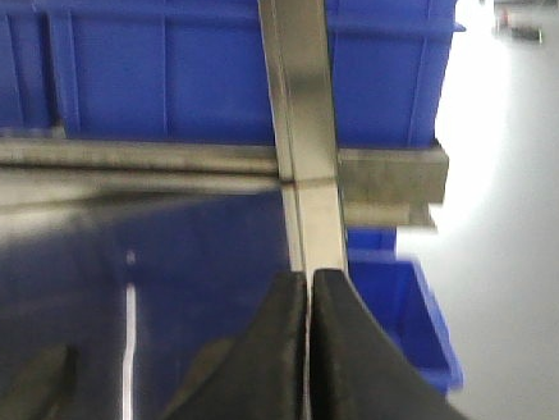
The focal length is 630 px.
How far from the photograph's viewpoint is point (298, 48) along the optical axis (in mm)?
601

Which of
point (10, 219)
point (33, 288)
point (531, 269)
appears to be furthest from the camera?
point (531, 269)

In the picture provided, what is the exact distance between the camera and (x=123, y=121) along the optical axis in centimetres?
74.5

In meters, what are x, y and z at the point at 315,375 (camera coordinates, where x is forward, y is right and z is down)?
(0.096, 0.005, 0.024)

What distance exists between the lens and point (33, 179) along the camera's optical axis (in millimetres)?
684

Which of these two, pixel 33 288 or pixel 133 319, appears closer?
pixel 133 319

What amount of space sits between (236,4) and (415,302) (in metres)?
0.68

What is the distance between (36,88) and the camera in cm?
77.2

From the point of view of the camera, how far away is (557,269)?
197.4cm

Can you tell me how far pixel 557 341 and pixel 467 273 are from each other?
0.38 meters

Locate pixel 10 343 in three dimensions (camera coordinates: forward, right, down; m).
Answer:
(0.485, -0.197, 0.097)

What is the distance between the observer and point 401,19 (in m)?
0.68

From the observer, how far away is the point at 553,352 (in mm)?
1664

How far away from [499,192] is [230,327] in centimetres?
218.5

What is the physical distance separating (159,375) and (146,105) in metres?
0.39

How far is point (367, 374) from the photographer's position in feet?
0.27

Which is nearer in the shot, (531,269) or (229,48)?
(229,48)

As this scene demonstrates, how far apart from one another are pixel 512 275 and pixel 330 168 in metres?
1.49

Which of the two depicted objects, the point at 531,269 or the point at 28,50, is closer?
the point at 28,50

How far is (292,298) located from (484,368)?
1666mm

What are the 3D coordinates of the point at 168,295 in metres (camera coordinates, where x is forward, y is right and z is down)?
(0.518, -0.089, 0.068)

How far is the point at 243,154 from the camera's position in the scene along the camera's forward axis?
70.8cm

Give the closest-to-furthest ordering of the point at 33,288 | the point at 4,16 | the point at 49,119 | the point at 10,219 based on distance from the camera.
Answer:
the point at 33,288
the point at 10,219
the point at 4,16
the point at 49,119
